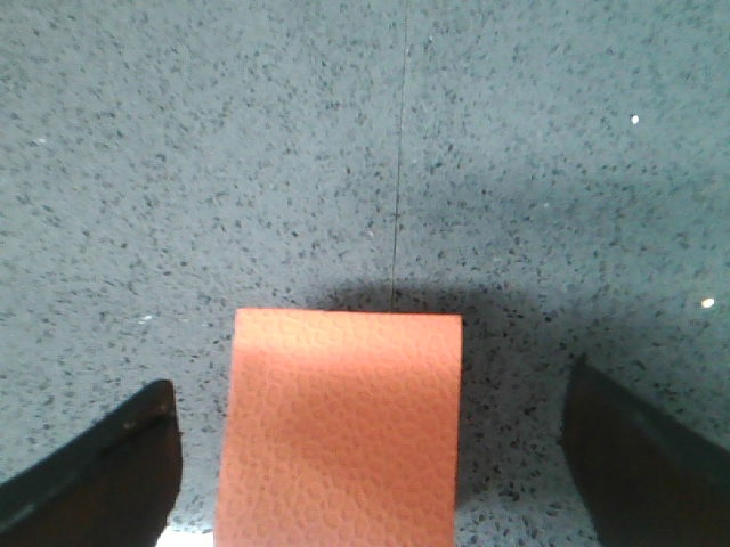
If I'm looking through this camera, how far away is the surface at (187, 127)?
9.4 inches
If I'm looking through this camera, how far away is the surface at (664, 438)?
3.3 inches
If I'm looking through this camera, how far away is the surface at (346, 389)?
5.7 inches
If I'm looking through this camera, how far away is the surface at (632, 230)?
8.3 inches
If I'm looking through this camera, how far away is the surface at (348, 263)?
8.6 inches
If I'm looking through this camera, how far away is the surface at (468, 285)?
8.3 inches
